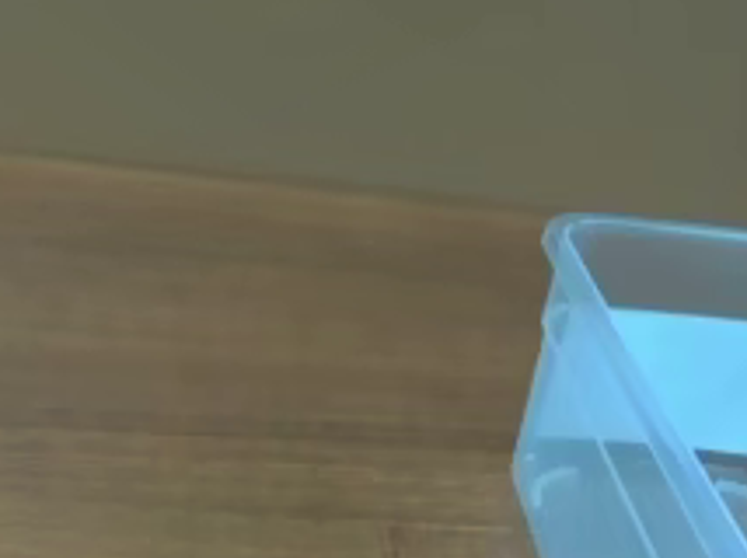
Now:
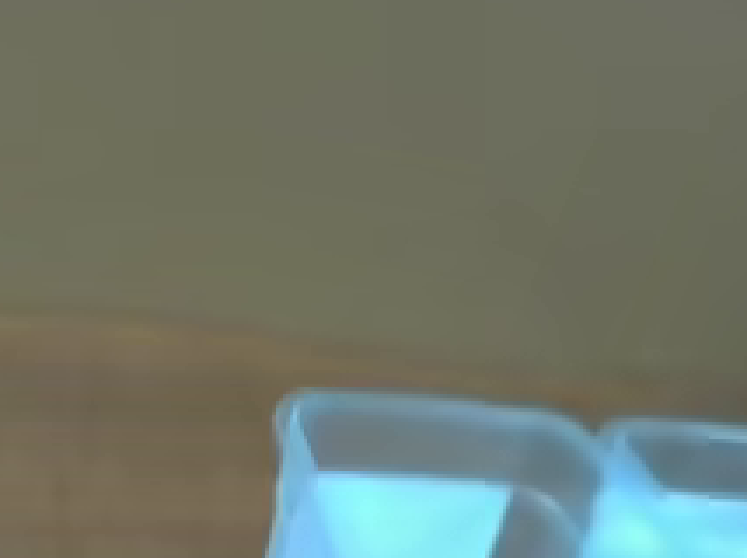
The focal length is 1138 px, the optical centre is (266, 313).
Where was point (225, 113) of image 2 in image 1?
out of view
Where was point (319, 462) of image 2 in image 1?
[599, 288]
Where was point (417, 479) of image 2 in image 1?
[700, 317]
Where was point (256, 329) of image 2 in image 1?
[496, 192]
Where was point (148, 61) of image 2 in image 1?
out of view
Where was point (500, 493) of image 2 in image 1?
out of view
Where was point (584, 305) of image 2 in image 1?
out of view
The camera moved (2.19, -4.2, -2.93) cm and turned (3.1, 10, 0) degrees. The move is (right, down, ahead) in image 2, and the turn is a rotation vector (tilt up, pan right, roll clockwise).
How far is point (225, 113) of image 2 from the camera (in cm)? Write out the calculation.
Same point in image 1: out of view, so can't triangulate
Depth ~ 61.2 cm
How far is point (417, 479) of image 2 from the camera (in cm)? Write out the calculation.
Same point in image 1: (700, 317)
Lens distortion: small
Without the rotation = (700, 317) rotated by (-3.1, -10, 0) degrees = (485, 377)
Disparity in y = 377 - 479 = -102 px
Pixels from centre = 377 - 313 = 64 px
Depth = (focal length * move down - pixels from centre * move ahead) / disparity = (1138 * (-4.2) - 64 * (-2.93)) / (-102) = (-4779.6 - (-187.52)) / (-102) = -4592.08 / (-102) = 45.0 cm
